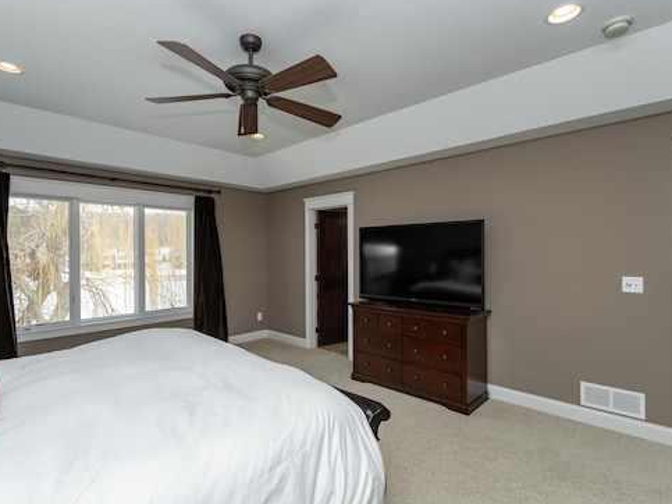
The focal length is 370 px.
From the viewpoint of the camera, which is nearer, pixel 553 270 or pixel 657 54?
pixel 657 54

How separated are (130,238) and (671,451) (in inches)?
214

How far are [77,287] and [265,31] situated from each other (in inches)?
138

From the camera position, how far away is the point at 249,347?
5.34m

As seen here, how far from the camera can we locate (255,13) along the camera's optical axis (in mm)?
2053

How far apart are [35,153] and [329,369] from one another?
3.82 metres

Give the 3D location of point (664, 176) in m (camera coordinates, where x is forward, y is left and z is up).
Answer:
(2.80, -2.35, 0.55)

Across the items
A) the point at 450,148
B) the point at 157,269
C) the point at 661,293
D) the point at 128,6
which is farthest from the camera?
the point at 157,269

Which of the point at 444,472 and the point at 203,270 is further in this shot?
the point at 203,270

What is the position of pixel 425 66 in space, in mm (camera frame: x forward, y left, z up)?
(2737, -639, 1356)

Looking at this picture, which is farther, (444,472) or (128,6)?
(444,472)

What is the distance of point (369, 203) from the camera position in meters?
4.54

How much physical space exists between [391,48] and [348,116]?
1.20 metres

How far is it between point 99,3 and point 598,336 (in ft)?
13.5

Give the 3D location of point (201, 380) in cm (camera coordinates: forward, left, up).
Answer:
(176, 67, -63)

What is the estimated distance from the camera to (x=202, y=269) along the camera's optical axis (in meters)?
4.90

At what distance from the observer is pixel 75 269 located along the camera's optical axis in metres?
3.94

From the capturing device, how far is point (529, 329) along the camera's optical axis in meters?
3.40

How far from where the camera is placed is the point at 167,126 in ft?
12.4

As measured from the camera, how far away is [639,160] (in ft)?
9.49

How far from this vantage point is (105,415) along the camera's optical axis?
4.46ft

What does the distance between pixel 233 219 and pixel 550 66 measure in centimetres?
419

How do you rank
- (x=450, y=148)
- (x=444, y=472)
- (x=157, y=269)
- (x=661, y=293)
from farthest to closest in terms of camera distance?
(x=157, y=269), (x=450, y=148), (x=661, y=293), (x=444, y=472)
